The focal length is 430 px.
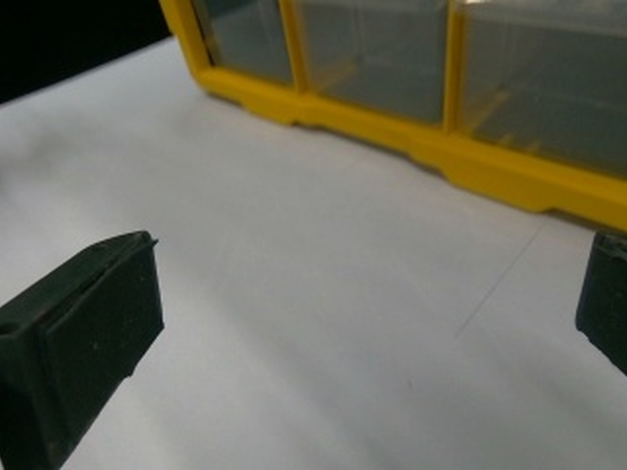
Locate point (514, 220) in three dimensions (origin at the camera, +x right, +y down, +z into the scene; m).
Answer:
(0.104, -0.008, 0.216)

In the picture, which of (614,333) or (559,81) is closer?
(614,333)

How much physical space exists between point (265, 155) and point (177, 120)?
4.41 inches

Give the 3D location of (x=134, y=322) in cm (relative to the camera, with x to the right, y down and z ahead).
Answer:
(-3.3, 1.6, 8.0)

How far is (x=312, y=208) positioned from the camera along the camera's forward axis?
0.824 feet

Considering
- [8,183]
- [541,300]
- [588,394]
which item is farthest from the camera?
[8,183]

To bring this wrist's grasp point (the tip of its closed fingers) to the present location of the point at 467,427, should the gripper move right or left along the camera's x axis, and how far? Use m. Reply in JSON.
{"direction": "right", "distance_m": 0.040}

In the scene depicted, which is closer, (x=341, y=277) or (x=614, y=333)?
(x=614, y=333)

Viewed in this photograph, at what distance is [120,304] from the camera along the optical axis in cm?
7.6

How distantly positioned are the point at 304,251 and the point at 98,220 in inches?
5.58

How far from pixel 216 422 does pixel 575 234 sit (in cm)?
18.4

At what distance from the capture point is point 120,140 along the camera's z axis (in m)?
0.355

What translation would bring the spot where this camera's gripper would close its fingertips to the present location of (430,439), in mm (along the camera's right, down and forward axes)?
(27, 65, 34)

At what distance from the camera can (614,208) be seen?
0.182 m

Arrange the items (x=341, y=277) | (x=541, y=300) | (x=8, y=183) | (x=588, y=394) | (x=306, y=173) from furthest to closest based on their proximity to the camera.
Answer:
(x=8, y=183)
(x=306, y=173)
(x=341, y=277)
(x=541, y=300)
(x=588, y=394)

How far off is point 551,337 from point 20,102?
20.56 inches

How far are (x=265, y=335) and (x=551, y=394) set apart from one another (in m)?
0.115

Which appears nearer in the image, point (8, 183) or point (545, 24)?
point (545, 24)

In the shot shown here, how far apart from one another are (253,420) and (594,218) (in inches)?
6.90

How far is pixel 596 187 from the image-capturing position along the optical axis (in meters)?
0.187

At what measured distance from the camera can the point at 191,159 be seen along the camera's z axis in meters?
0.315

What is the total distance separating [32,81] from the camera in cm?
54.7

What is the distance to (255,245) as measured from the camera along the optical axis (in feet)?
0.771

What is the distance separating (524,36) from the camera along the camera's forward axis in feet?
0.586

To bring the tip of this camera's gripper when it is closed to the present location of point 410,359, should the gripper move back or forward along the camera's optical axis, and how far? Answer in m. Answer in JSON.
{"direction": "forward", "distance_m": 0.058}

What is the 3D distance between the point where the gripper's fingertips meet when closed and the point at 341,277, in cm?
9.7

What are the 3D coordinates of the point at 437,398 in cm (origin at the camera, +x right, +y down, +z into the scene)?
(4.6, 6.1, 15.6)
